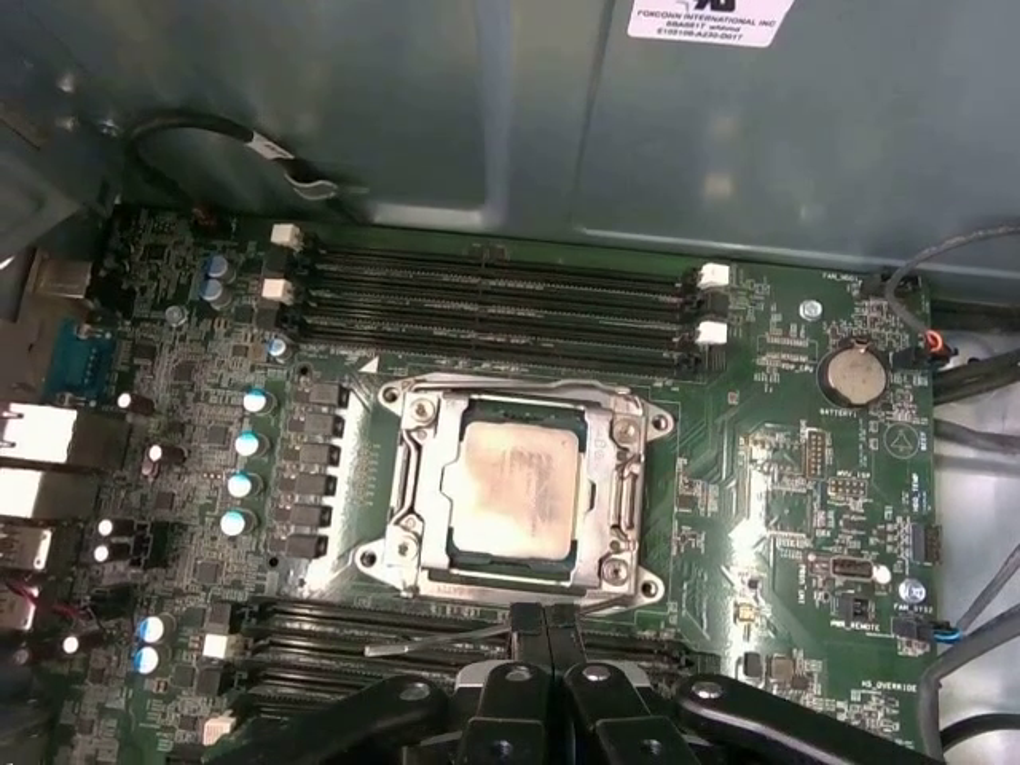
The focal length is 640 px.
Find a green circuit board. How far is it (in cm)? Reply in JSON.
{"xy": [773, 485], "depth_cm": 21.6}
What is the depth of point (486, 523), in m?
0.206
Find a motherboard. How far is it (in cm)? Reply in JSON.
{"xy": [394, 437], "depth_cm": 21.8}
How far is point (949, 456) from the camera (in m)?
0.231
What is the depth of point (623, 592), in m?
0.204
